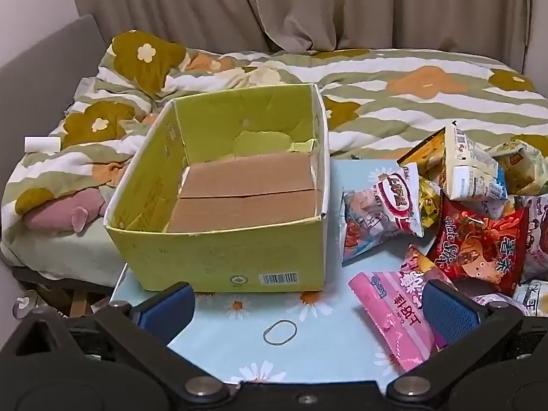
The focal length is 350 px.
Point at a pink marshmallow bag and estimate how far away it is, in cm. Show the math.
Pixel: (402, 326)
Opposite edges: (376, 327), (413, 303)
Apparent span = sqrt((413 - 376)**2 + (327 - 303)**2) = 44 px
Actual span ~ 4.3 cm
Distance = focal length * actual span / apparent span = 350 * 4.3 / 44 = 34.2 cm
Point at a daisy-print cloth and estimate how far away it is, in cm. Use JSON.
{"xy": [337, 344], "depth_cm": 36.5}
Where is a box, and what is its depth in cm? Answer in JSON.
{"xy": [252, 148], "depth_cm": 60.4}
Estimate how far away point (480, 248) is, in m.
0.37
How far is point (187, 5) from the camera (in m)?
1.40
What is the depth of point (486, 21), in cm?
131.8
